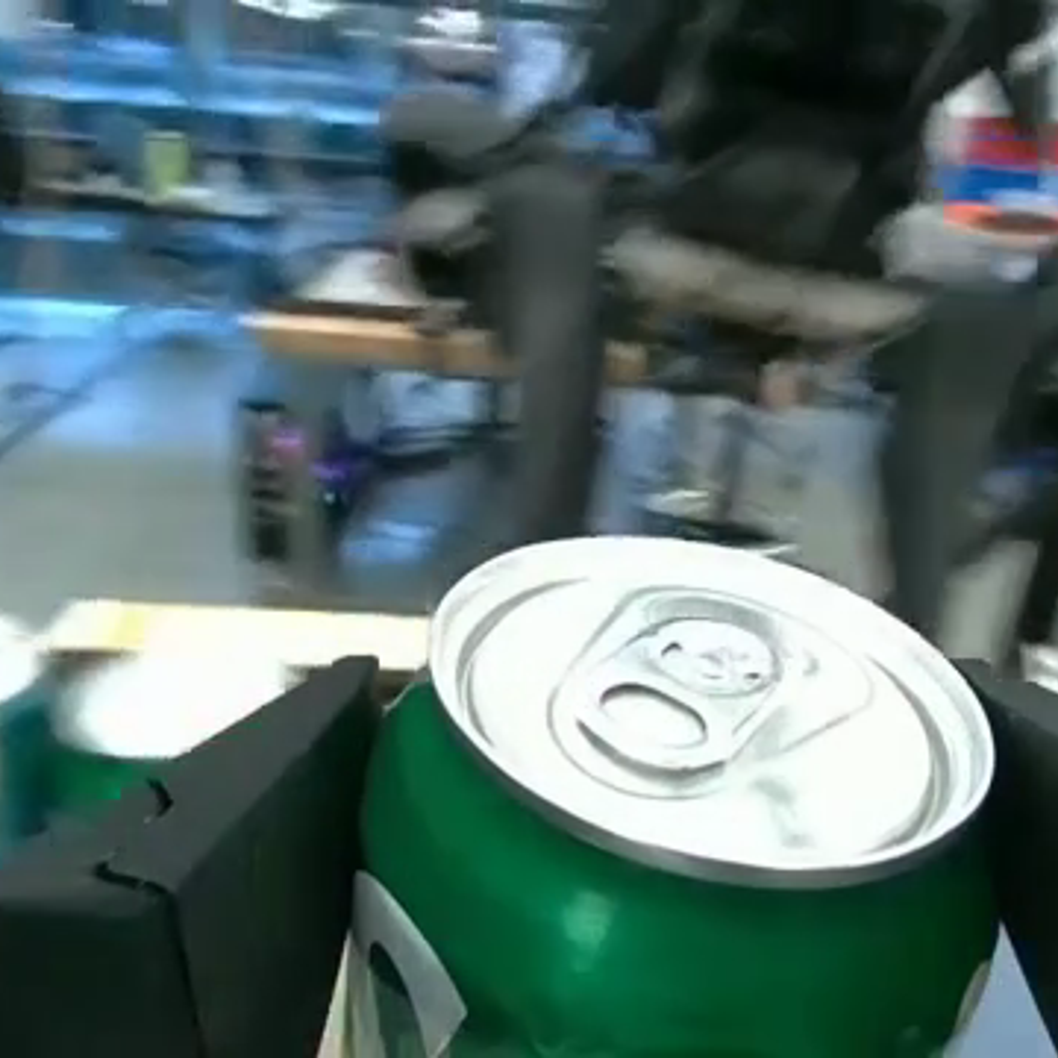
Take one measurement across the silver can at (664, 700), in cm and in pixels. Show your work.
Real size: about 5.6 cm
Endpoints: (434, 643), (987, 782)
Apparent size = sqrt((987 - 434)^2 + (782 - 643)^2) = 570 px
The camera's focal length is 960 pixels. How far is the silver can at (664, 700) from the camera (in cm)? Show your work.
Depth = focal length * real size / apparent size = 960 * 5.6 / 570 = 9.4 cm
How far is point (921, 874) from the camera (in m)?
0.087
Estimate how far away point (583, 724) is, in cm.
9.4
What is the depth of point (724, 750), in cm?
9.3
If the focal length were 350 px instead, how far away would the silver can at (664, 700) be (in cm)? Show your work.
Depth = focal length * real size / apparent size = 350 * 5.6 / 570 = 3.4 cm
